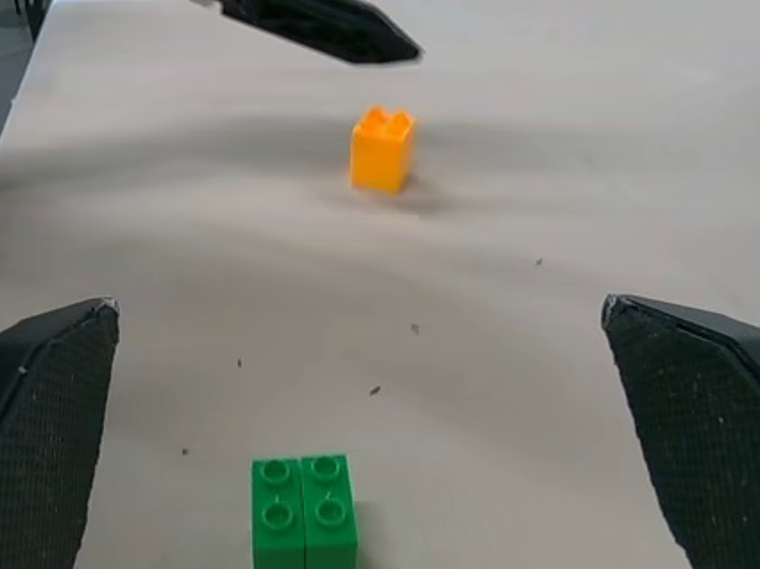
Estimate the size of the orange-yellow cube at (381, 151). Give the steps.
True size ≈ 4.9 cm
Endpoints: (376, 190), (387, 111)
Size in pixels = √((387 − 376)² + (190 − 111)²) = 80 px
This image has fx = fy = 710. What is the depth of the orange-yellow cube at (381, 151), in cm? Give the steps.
Depth = focal length × true size / size in pixels = 710 × 4.9 / 80 = 43.5 cm
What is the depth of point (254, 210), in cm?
39.3
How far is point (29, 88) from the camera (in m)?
0.553
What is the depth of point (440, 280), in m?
0.348
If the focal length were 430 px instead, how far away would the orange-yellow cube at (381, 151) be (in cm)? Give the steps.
Depth = focal length × true size / size in pixels = 430 × 4.9 / 80 = 26.3 cm
